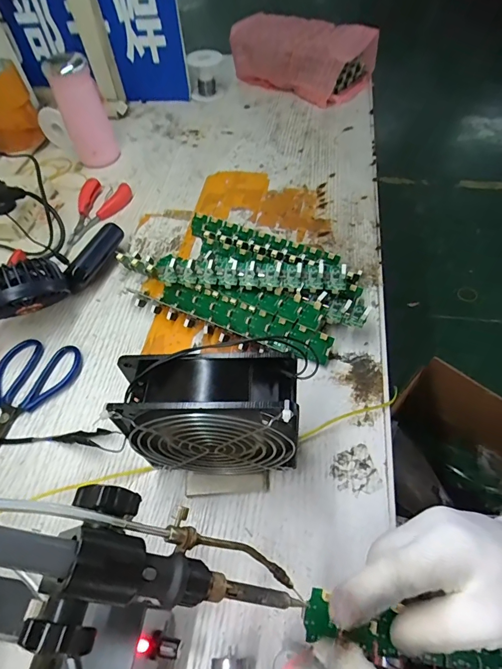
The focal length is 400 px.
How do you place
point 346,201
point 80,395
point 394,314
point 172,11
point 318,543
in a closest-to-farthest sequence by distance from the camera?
point 318,543, point 80,395, point 346,201, point 172,11, point 394,314

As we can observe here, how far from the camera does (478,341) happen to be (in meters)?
1.130

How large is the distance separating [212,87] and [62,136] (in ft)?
0.897

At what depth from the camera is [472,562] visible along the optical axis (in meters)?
0.227

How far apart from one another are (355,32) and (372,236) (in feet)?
1.459

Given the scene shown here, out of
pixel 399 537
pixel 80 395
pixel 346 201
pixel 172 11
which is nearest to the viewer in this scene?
pixel 399 537

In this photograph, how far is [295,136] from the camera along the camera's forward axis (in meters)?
0.624

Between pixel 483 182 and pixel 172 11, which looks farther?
pixel 483 182

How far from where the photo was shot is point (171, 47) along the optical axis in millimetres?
648

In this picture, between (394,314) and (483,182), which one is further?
(483,182)

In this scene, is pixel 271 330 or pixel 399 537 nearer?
pixel 399 537

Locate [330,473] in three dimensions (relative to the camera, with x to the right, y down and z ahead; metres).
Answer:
(0.066, 0.116, 0.332)

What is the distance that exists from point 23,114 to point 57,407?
0.488 meters

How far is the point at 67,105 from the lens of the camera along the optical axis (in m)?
0.547

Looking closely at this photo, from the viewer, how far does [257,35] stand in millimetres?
688

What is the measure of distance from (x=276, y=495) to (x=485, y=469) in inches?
29.16

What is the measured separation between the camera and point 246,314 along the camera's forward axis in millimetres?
409

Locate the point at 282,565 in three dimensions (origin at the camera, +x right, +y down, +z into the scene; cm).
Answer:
(2.3, 17.3, 29.7)

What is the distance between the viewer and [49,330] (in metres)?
0.438

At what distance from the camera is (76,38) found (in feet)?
2.151

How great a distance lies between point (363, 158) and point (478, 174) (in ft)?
4.244

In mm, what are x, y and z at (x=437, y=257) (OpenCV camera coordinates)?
(706, -292, 1506)

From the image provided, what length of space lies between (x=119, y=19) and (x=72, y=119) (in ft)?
0.694
